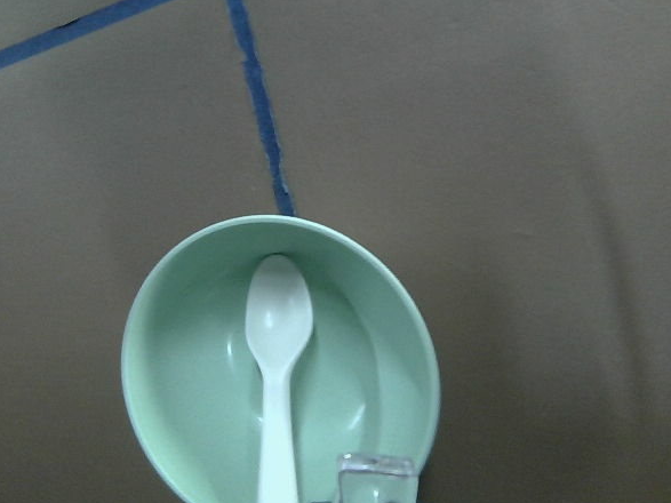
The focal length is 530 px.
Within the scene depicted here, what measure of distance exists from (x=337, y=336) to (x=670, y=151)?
16.8 centimetres

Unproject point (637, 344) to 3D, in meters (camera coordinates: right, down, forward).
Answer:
(0.134, 0.041, 0.236)

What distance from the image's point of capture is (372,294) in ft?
0.79

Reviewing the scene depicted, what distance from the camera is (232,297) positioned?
0.861 feet

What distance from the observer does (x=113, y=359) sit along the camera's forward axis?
0.30 metres

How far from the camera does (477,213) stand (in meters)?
0.25

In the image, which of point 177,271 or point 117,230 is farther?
point 117,230

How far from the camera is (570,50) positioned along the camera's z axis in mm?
234

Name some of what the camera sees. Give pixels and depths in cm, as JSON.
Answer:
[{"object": "cube", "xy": [377, 481], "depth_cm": 14.8}, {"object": "bowl", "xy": [186, 356], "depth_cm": 25.5}, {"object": "spoon", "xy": [278, 322], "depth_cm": 25.0}]

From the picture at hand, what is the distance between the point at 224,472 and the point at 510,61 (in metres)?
0.23

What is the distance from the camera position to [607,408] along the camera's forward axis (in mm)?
241

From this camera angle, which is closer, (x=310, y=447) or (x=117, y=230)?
(x=310, y=447)

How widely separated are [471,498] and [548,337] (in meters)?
0.09

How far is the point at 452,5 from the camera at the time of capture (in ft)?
0.80

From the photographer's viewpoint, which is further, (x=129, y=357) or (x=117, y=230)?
(x=117, y=230)

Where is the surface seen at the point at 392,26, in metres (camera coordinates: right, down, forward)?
(0.027, -0.106, 0.250)

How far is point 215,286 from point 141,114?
10.4 cm

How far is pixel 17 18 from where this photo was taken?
294 mm
